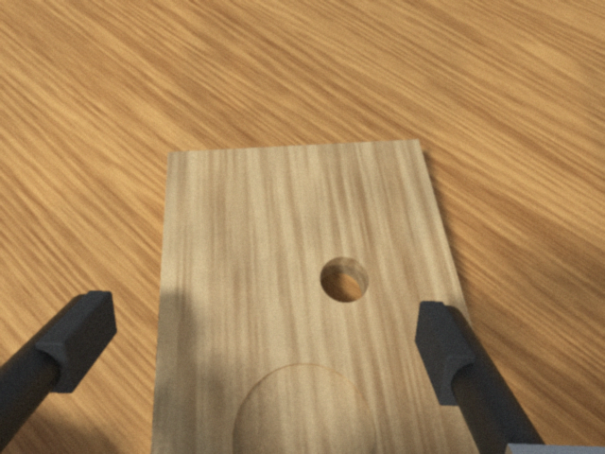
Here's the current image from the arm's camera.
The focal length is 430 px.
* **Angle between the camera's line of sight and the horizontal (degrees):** 62
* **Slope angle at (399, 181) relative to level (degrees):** 0
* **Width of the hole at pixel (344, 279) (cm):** 2.1
